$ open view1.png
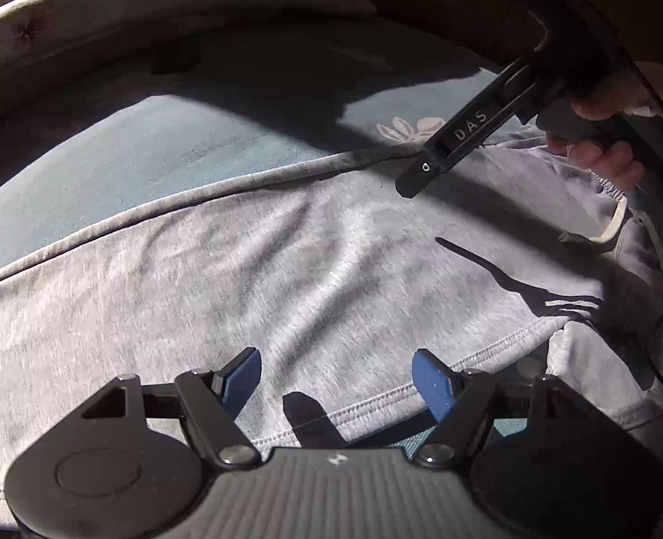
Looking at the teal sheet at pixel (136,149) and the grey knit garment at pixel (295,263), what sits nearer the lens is the grey knit garment.
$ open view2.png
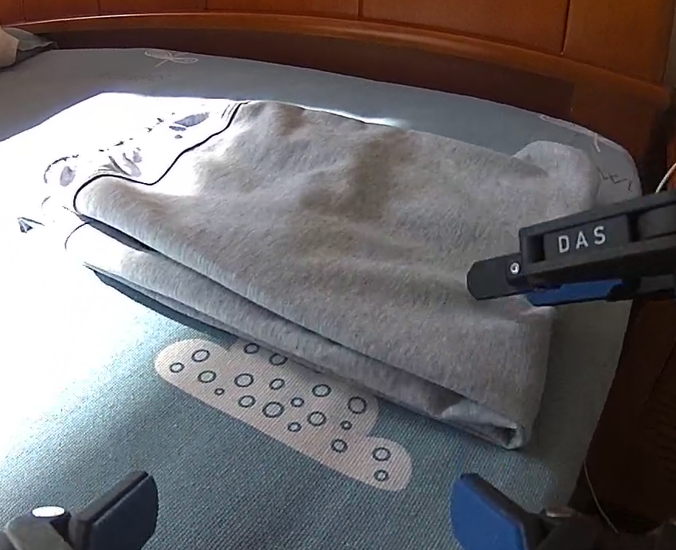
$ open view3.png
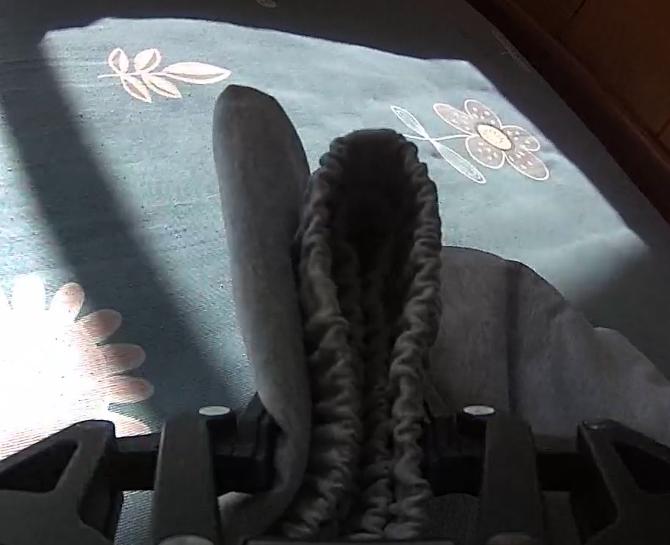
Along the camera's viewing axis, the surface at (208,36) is 20.2 inches out.
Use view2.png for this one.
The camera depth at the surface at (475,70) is 26.3 inches.
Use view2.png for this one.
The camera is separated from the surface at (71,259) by 12.7 inches.
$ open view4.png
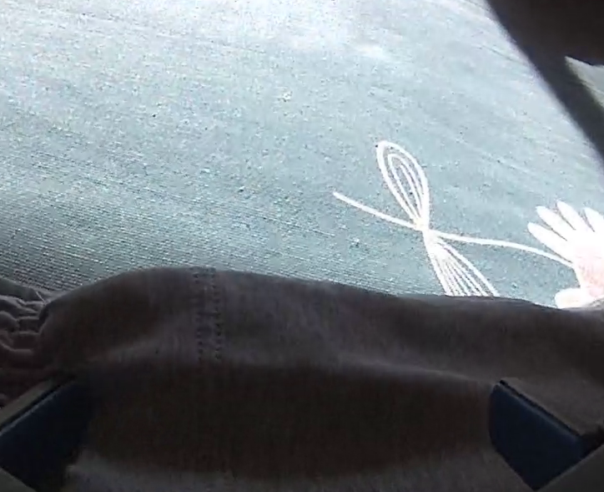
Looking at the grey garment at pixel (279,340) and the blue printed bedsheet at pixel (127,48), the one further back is the blue printed bedsheet.
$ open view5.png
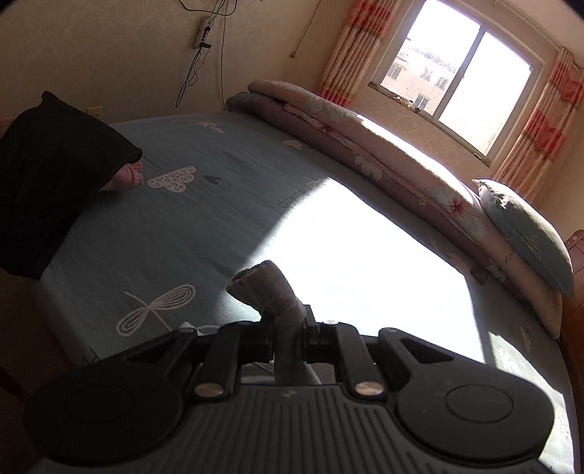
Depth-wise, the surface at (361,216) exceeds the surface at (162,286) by 15.7 inches.
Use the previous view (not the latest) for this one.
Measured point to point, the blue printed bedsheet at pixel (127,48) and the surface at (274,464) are 9.5 inches apart.
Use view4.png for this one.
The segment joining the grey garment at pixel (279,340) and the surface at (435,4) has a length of 17.7 inches.
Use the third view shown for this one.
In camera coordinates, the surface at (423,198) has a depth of 6.0 inches.
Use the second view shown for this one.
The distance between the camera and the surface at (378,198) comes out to 13.6 inches.
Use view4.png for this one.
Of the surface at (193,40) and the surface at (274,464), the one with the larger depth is the surface at (193,40).
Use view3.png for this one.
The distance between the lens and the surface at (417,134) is 22.2 inches.
